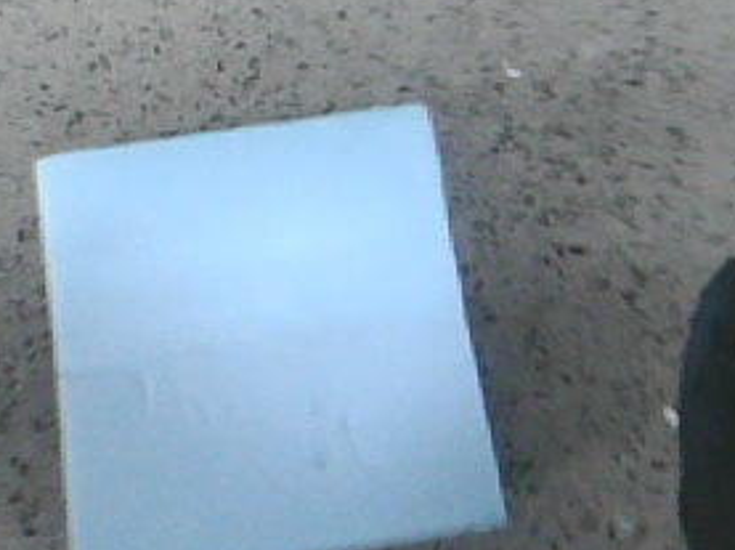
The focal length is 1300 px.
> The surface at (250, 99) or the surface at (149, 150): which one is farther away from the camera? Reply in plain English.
I think the surface at (250, 99).
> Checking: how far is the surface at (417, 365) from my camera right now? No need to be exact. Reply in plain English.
19 cm, roughly.
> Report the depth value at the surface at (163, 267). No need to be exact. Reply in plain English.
It's roughly 19 cm from the lens.
